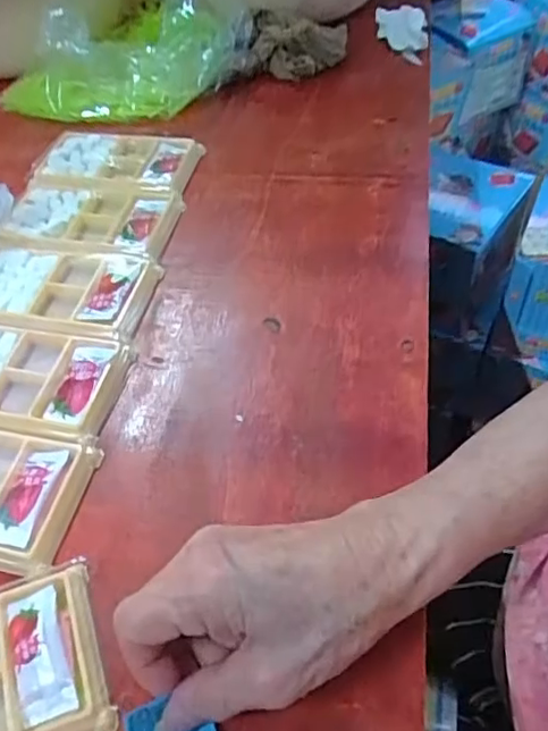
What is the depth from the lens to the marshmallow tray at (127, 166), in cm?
56.9
